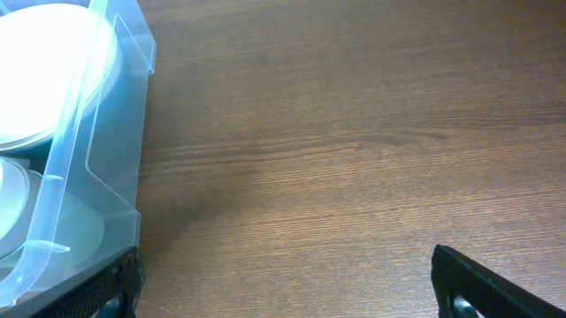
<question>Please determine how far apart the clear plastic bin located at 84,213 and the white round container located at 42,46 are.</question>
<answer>28.1 centimeters</answer>
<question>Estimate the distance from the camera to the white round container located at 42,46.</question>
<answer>37.5 centimeters</answer>
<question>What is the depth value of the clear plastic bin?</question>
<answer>23.7 centimeters</answer>
